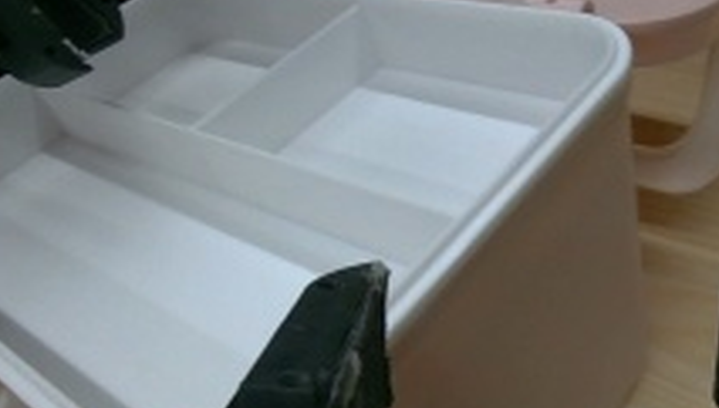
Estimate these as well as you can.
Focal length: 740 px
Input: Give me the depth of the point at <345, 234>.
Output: Depth: 20.1 cm.
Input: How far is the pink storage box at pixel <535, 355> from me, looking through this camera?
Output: It's about 18.6 cm away.
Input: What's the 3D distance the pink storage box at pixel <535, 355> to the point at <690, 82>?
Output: About 25.3 cm, straight-line.
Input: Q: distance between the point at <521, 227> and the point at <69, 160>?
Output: Best guess: 18.9 cm.
